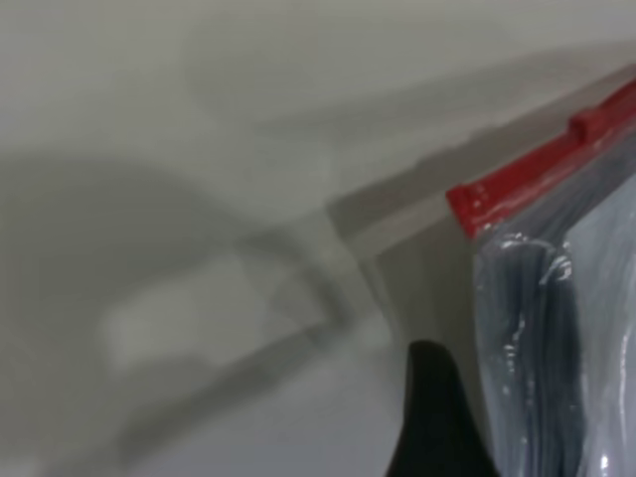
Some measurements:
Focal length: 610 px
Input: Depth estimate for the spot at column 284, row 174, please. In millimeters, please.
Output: 160 millimeters
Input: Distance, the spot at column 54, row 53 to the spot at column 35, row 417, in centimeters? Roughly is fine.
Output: 8 centimeters
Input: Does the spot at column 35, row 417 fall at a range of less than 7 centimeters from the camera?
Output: no
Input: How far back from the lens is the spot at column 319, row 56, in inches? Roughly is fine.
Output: 7 inches
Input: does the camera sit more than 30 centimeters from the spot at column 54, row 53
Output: no
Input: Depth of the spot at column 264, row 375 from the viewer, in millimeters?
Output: 153 millimeters
